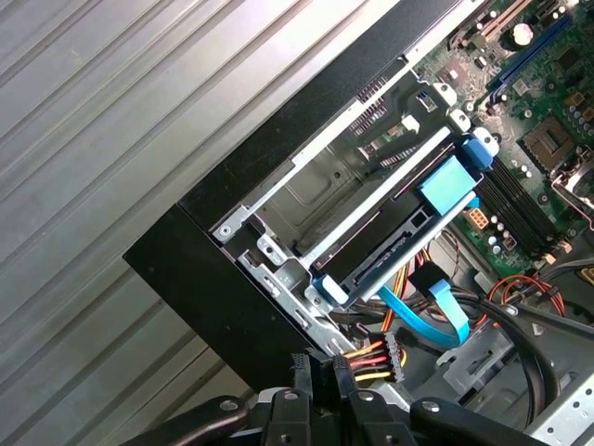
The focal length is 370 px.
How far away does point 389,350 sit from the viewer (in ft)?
0.605

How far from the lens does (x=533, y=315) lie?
1.015 ft

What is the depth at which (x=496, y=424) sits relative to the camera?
0.314ft

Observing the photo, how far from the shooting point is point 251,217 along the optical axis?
178 millimetres

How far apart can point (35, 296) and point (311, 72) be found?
32.7 cm

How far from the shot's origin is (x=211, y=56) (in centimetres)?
33.5

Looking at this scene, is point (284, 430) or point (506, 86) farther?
point (506, 86)

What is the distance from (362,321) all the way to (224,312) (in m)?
0.145

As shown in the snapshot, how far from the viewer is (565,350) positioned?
0.265 meters

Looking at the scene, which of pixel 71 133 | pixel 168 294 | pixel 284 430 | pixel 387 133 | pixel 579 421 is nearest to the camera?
pixel 284 430

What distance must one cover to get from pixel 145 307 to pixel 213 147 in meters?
0.161

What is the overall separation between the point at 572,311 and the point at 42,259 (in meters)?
0.512

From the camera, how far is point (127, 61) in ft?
1.077

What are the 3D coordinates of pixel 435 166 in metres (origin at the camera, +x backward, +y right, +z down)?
(-0.197, 0.075, -0.033)

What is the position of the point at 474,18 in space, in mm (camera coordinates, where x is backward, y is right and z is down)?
(-331, 162, -192)

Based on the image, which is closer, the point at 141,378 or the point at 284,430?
the point at 284,430

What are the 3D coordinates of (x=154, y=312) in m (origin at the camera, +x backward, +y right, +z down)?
(-0.339, -0.132, 0.079)

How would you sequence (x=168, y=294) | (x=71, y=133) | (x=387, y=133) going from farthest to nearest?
(x=71, y=133), (x=387, y=133), (x=168, y=294)

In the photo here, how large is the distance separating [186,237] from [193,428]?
0.302 feet

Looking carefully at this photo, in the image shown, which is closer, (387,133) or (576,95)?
(387,133)

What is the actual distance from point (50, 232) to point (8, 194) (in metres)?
0.049

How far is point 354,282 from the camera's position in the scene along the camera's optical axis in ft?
0.645

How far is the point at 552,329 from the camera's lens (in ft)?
0.951
